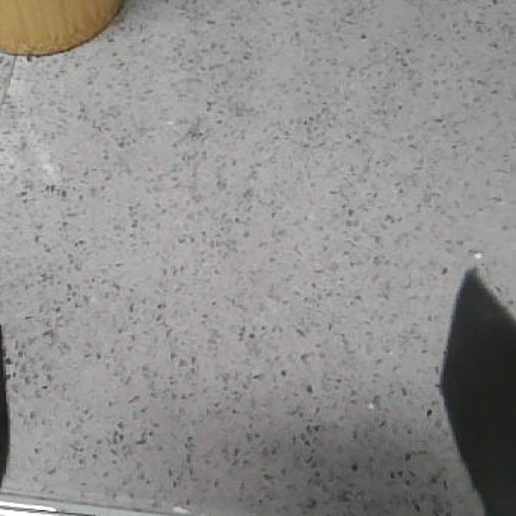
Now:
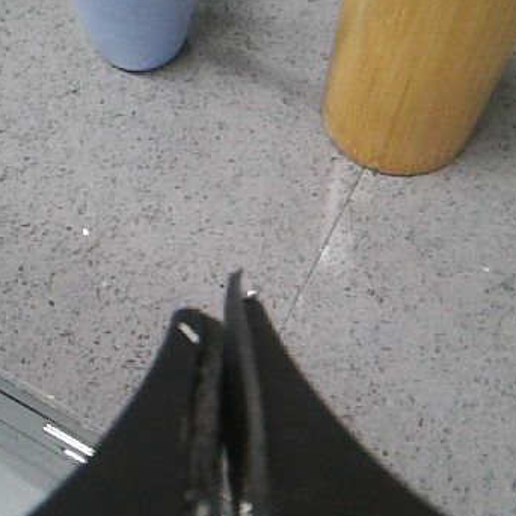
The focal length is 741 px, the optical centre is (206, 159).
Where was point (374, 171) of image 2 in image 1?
[28, 55]
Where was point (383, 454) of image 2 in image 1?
[97, 358]
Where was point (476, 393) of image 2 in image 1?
[183, 254]
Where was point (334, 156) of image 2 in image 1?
out of view
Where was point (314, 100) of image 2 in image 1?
out of view
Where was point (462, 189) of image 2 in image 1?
[128, 47]
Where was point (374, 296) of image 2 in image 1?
[55, 191]
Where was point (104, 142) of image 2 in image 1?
out of view
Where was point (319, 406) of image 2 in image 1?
on the gripper
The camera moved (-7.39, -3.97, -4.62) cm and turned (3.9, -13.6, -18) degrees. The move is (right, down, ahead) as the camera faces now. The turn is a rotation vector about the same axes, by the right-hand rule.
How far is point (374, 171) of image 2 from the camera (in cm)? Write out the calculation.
In image 1: (28, 55)
Lens distortion: small
Corrected for the turn = (28, 55) rotated by (-3.9, 13.6, 18) degrees = (237, 86)
Disparity in x = 237 - 374 = -137 px
Pixels from centre = 237 - 206 = 31 px
Depth = (focal length * move right - pixels from centre * move ahead) / disparity = (741 * (-7.39) - 31 * (-4.62)) / (-137) = (-5475.99 - (-143.22)) / (-137) = -5332.77 / (-137) = 38.9 cm
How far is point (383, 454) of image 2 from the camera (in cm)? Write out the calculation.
In image 1: (97, 358)
Lens distortion: small
Corrected for the turn = (97, 358) rotated by (-3.9, 13.6, 18) degrees = (206, 392)
Disparity in x = 206 - 383 = -177 px
Pixels from centre = 206 - 206 = 0 px
Depth = (focal length * move right - pixels from centre * move ahead) / disparity = (741 * (-7.39) - 0 * (-4.62)) / (-177) = (-5475.99 - 0) / (-177) = -5475.99 / (-177) = 30.9 cm
